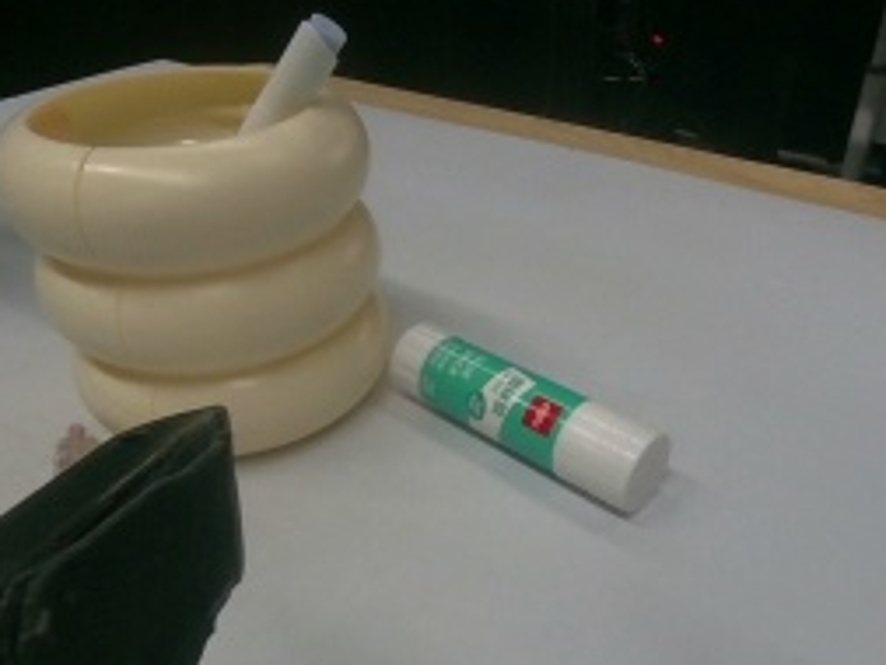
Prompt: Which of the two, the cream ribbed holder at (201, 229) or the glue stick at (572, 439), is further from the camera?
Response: The glue stick.

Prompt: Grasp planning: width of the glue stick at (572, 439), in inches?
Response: 1.0 in.

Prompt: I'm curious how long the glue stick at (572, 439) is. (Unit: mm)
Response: 98 mm.

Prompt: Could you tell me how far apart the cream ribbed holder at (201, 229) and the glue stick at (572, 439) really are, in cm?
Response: 11.3 cm.

